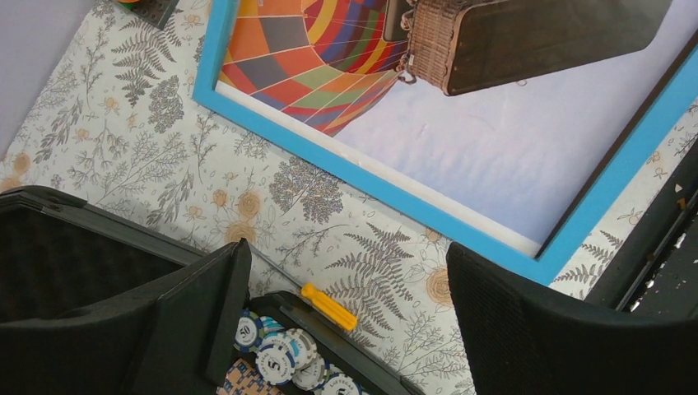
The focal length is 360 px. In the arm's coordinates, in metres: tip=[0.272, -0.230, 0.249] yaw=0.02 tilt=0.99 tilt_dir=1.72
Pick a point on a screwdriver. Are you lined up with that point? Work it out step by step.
Screwdriver: pixel (321, 300)
Spot straight below the gripper: (390, 240)
Gap right in the image ≈ -0.072 m
Gap up in the image ≈ -0.064 m
Image right, in the arm's axes = (cos(yaw), sin(yaw)) = (cos(0.02), sin(0.02)) = (1.000, 0.020)
Image up, in the arm's axes = (-sin(yaw), cos(yaw)) = (-0.020, 1.000)
Move = gap right × image right + gap up × image up = -0.072 × (1.000, 0.020) + (-0.064) × (-0.020, 1.000) = (-0.071, -0.065) m
Target = tip + move = (0.272, -0.230) + (-0.071, -0.065) = (0.201, -0.295) m
Distance to move = √((-0.071)² + (-0.065)²) = 0.096 m
Lined up (within 0.02 m)? 0.096 ≥ 0.02, so no
